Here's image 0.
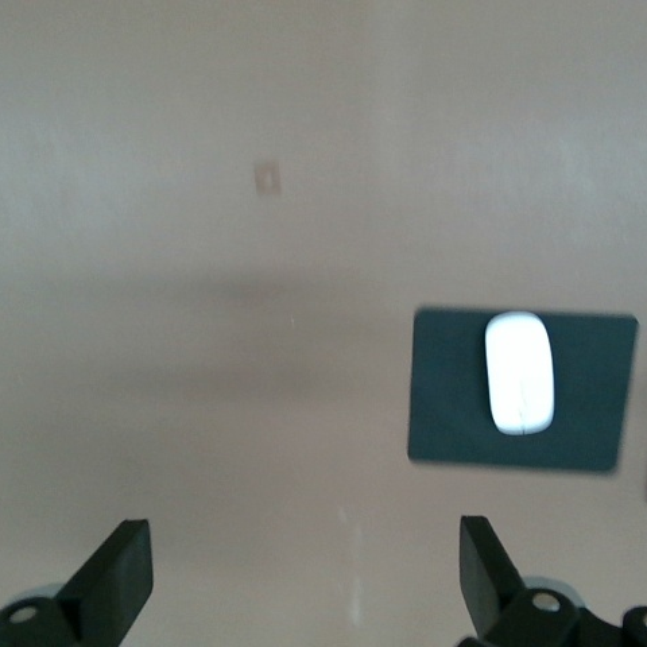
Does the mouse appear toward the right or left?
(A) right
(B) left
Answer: A
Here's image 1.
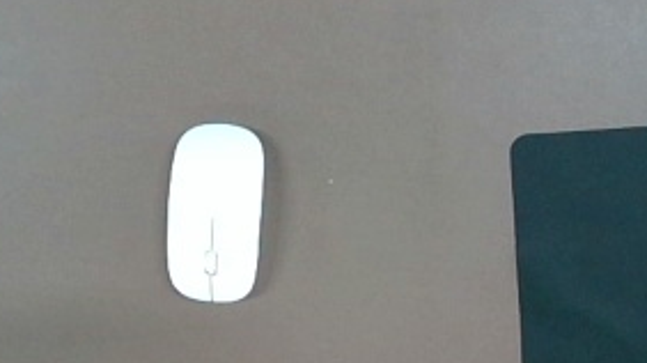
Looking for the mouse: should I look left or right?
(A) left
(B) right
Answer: A
